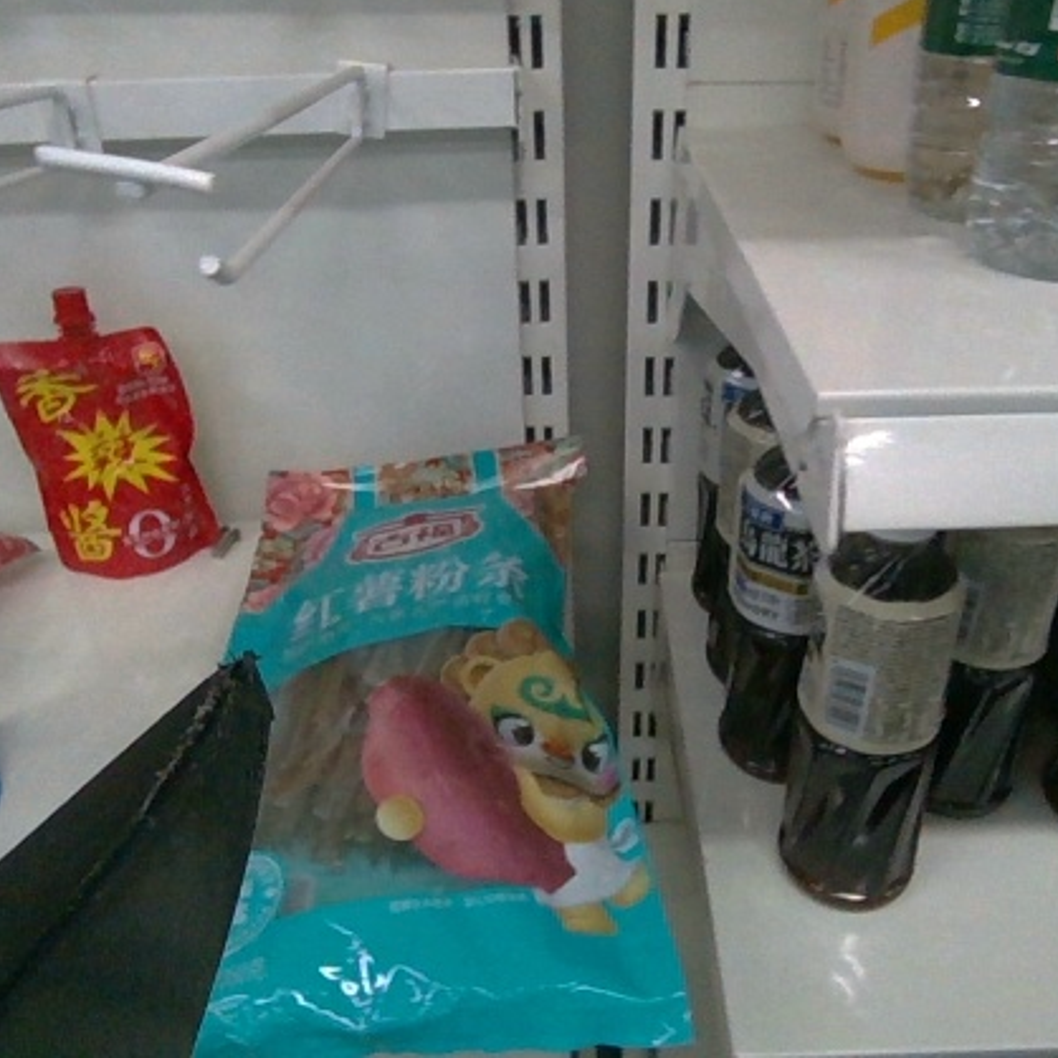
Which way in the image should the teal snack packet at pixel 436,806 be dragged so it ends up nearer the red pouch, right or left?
left
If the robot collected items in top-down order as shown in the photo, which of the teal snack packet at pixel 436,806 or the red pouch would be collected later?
the teal snack packet
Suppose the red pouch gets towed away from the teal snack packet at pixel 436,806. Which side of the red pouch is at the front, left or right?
left
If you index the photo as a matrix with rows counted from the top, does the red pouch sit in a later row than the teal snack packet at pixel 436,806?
no
